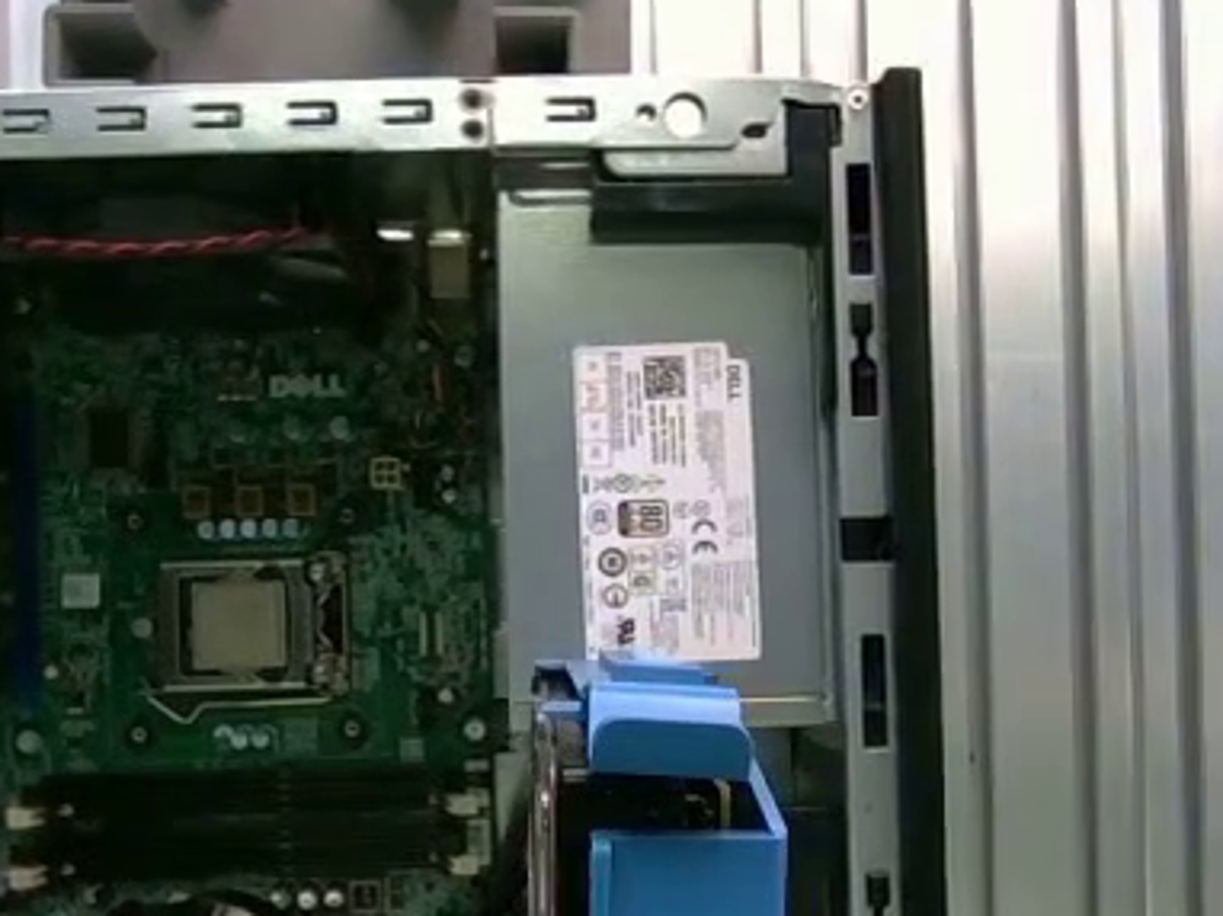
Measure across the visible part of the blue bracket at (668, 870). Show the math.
True span ≈ 1.9 cm
Edges: (590, 873), (785, 867)
Span in the image = sqrt((785 - 590)^2 + (873 - 867)^2) = 195 px
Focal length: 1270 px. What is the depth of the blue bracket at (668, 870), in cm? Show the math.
Depth = focal length * true span / span in the image = 1270 * 1.9 / 195 = 12.4 cm
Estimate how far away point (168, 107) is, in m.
0.29
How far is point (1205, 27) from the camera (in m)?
0.47
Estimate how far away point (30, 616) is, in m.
0.44
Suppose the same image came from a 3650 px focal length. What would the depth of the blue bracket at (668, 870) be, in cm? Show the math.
Depth = focal length * true span / span in the image = 3650 * 1.9 / 195 = 35.6 cm
